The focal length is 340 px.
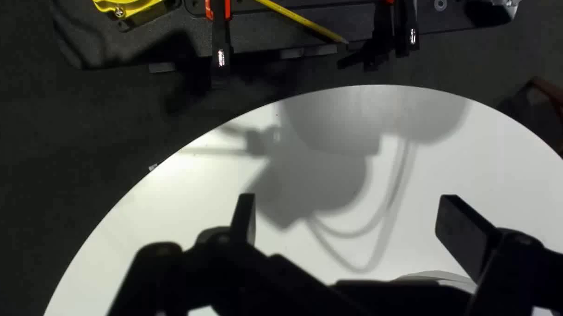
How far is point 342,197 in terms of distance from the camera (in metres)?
0.484

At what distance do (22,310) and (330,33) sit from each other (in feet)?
4.626

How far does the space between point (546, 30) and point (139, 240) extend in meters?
1.616

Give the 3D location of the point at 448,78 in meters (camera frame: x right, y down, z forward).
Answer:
(0.633, -0.300, 1.280)

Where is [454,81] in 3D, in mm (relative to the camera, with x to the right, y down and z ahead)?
(656, -292, 1286)

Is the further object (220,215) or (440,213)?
(220,215)

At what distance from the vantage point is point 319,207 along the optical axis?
0.480 m

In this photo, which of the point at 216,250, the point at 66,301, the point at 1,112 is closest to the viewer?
the point at 216,250

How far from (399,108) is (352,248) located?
0.704 feet

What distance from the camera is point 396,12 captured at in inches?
17.88

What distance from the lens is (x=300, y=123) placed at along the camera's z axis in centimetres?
45.9

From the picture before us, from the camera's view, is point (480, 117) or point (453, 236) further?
point (480, 117)

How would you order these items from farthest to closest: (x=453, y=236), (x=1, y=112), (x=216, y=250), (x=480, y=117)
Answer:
(x=1, y=112), (x=480, y=117), (x=453, y=236), (x=216, y=250)

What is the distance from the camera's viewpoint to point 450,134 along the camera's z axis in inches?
19.61

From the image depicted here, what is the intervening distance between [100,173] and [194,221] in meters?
0.894

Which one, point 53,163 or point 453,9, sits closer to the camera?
point 453,9

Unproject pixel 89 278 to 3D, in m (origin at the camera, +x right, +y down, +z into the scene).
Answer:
(-0.248, 0.156, 0.439)

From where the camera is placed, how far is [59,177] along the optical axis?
116.2cm

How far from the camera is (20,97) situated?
110.9cm

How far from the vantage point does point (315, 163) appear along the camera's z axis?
470mm

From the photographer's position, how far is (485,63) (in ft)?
4.246

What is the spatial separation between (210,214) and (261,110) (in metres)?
0.155

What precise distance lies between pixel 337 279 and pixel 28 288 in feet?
3.989
